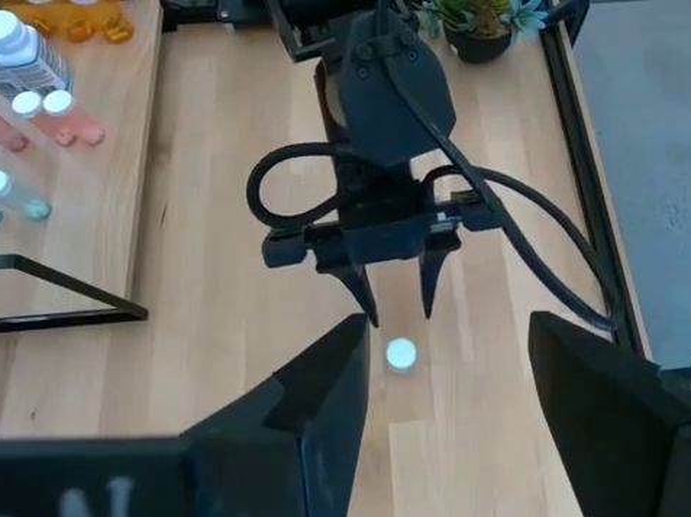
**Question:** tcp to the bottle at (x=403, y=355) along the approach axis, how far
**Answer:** To be level with the bottle at (x=403, y=355), the gripper must still advance 0.306 m.

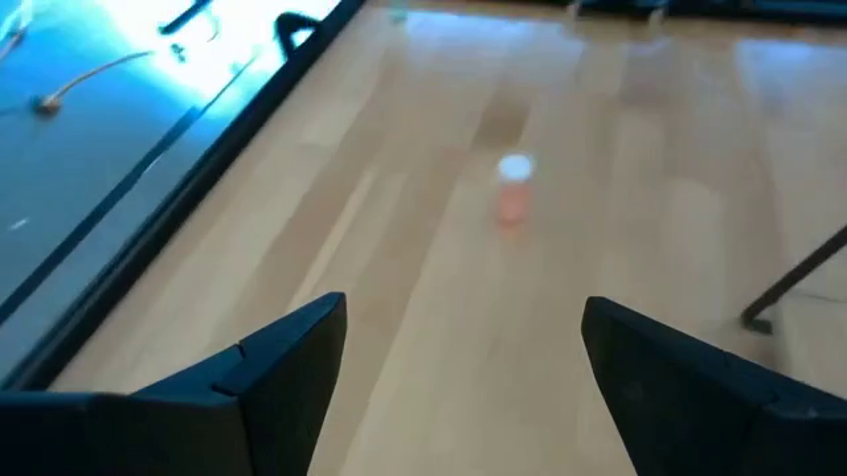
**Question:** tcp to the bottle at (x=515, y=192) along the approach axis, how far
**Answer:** To be level with the bottle at (x=515, y=192), the gripper must still advance 0.253 m.

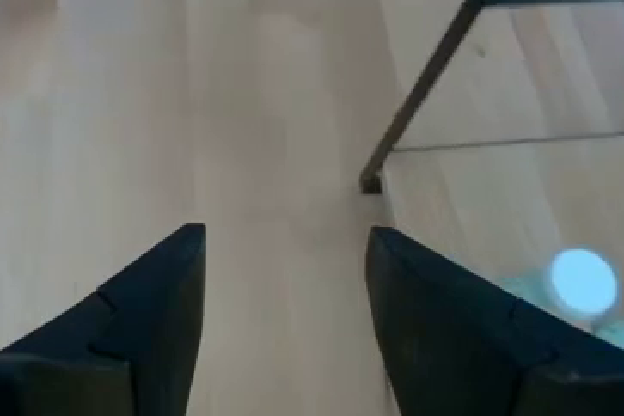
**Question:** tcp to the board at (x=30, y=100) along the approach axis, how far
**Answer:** To be level with the board at (x=30, y=100), the gripper must still advance 0.266 m.

